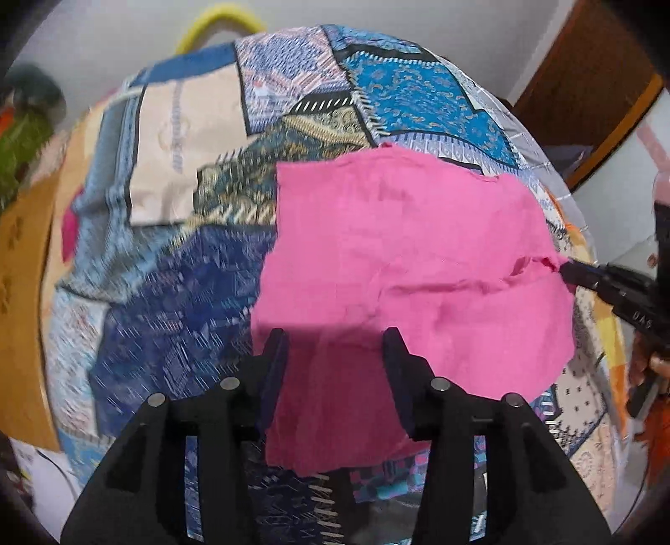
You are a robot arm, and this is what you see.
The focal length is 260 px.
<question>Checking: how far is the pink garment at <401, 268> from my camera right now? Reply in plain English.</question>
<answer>The camera is 156 mm from the pink garment at <401, 268>.</answer>
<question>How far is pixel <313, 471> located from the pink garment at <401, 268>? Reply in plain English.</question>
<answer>Just about 134 mm.</answer>
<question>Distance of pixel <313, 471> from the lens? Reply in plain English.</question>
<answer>Roughly 112 mm from the viewpoint.</answer>
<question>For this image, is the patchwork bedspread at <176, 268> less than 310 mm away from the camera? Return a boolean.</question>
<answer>true</answer>
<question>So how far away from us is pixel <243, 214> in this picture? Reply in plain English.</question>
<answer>195 mm or so.</answer>
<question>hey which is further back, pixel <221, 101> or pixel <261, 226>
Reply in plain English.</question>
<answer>Pixel <221, 101> sits farther back.</answer>
